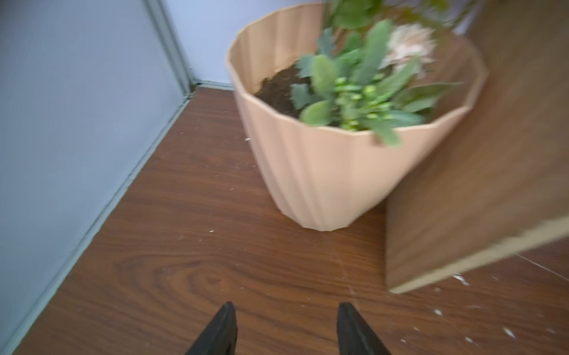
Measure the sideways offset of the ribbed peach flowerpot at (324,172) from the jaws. 3.1 centimeters to the right.
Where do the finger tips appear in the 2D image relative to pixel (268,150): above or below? Below.
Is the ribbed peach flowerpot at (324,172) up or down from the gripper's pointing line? Up.
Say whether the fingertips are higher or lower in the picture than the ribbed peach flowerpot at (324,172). Lower.
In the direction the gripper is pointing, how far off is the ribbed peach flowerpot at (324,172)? 8.4 centimeters.
